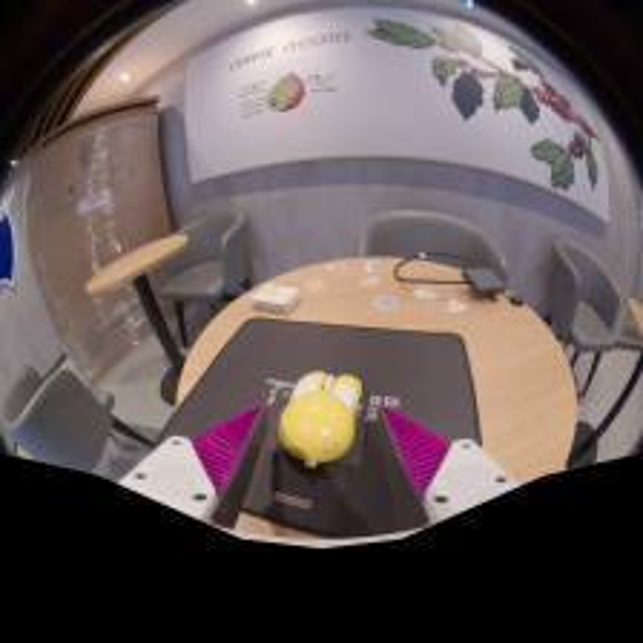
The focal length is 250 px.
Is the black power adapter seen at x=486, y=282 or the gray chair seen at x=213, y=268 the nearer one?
black power adapter

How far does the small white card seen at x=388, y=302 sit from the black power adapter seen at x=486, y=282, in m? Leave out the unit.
0.179

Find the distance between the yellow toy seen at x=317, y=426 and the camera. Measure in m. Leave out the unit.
0.163

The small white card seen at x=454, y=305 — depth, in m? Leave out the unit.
0.356

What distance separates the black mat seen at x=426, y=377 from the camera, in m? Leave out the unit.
0.243

